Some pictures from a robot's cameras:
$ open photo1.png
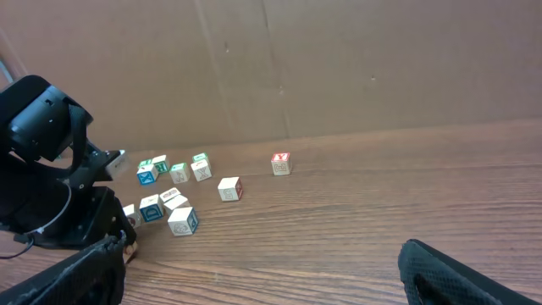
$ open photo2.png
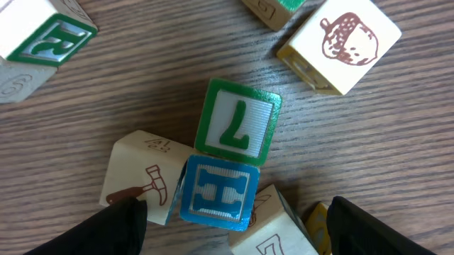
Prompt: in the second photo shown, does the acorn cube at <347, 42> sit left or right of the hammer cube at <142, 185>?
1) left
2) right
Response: 2

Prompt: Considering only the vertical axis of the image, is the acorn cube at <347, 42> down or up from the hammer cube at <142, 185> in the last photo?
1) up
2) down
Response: 1

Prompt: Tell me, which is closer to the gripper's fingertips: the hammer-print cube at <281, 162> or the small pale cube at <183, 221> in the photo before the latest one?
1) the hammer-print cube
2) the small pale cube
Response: 2

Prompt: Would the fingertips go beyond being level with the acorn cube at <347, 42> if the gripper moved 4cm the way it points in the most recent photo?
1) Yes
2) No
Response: 1

